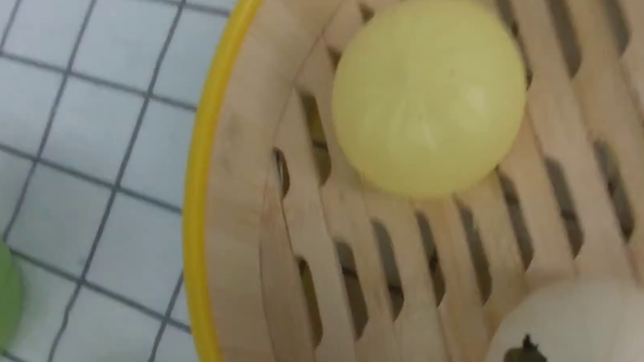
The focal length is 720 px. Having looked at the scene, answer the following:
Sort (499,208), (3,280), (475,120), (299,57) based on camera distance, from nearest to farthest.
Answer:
1. (475,120)
2. (499,208)
3. (299,57)
4. (3,280)

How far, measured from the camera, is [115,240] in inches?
12.44

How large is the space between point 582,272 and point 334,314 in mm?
78

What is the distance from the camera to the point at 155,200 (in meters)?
0.311

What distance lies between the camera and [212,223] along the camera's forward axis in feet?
0.711

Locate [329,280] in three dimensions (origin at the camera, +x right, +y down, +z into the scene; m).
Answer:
(0.002, 0.032, 0.232)

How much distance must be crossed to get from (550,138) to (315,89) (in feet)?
0.261

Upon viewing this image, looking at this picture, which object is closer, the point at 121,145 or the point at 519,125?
the point at 519,125

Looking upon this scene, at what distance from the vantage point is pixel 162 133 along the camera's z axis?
318 mm

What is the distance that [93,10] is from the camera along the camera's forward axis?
1.165 feet

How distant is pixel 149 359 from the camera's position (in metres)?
0.294

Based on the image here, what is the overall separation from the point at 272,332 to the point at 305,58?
0.296 feet

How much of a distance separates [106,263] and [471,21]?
7.60 inches

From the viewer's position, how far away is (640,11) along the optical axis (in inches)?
8.12

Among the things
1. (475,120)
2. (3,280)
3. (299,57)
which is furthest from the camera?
(3,280)

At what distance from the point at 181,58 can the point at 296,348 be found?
15.3 cm

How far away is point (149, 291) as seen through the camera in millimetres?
301

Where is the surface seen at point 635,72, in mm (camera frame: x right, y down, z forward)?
(89, -31, 203)

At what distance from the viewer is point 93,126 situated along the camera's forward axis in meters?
0.338

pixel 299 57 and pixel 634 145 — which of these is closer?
pixel 634 145

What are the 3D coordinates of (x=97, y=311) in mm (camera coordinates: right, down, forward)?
(-94, 55, 311)

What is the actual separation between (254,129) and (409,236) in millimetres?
60

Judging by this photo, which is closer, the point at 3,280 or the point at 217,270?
the point at 217,270
